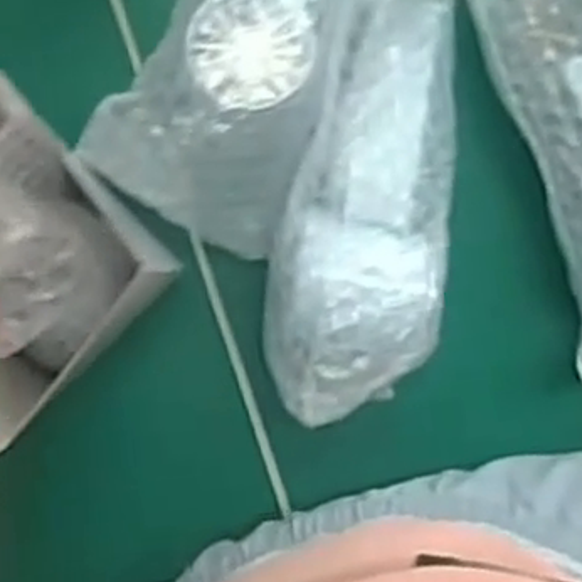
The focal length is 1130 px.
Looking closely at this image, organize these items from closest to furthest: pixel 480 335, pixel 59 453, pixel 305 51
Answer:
pixel 305 51
pixel 59 453
pixel 480 335

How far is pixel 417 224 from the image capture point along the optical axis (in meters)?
0.455

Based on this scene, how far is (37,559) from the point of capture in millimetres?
495

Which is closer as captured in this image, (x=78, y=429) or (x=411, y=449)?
(x=78, y=429)

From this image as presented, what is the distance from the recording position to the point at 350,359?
444mm

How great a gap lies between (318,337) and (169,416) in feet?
0.330

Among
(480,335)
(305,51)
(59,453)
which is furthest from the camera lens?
(480,335)

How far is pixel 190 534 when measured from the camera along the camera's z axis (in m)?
0.511

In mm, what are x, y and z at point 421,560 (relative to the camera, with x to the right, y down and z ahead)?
(42, 87, 378)

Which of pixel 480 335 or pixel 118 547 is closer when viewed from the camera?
pixel 118 547

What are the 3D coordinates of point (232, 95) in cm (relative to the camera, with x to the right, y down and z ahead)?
(-2.3, -7.8, 44.3)

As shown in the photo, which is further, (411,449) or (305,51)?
(411,449)

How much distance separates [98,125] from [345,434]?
28.7 centimetres

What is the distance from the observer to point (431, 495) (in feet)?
1.407

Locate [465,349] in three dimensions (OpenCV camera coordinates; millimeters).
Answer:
(99, 32, 655)

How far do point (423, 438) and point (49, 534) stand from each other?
250 mm

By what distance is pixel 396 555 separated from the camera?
381mm

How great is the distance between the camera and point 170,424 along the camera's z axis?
1.672 ft

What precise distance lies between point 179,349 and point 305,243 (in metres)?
0.092

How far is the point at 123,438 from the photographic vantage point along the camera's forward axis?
0.506 m

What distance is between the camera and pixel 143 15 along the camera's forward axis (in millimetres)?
498

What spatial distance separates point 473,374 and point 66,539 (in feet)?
0.863
